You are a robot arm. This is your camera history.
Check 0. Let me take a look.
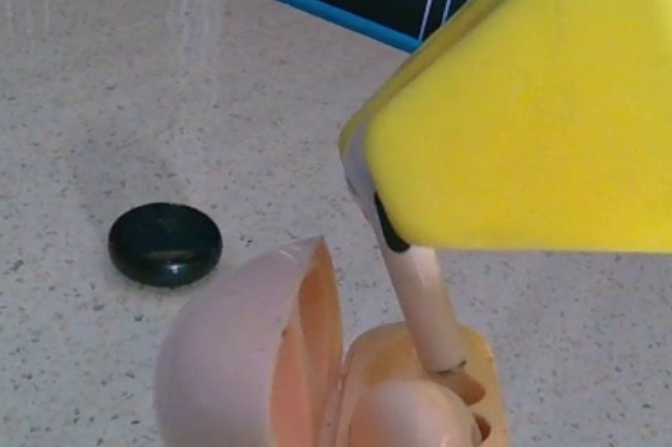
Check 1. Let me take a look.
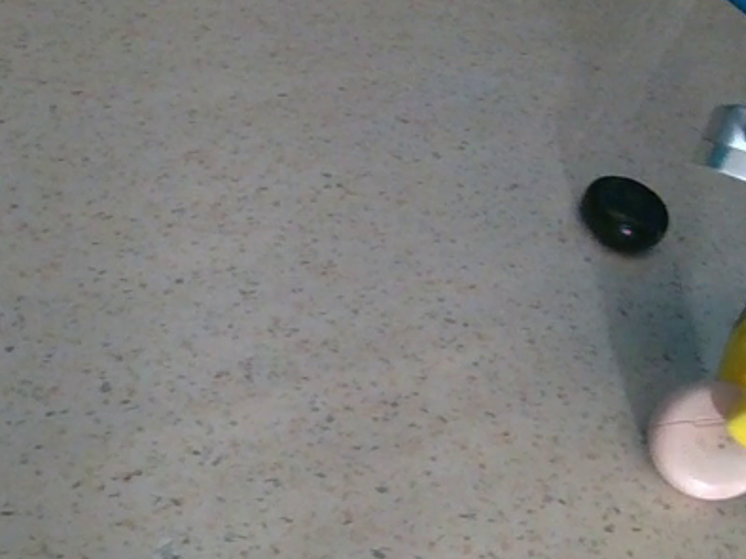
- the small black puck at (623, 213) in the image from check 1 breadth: 4.8cm
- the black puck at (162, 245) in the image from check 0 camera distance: 30.6cm
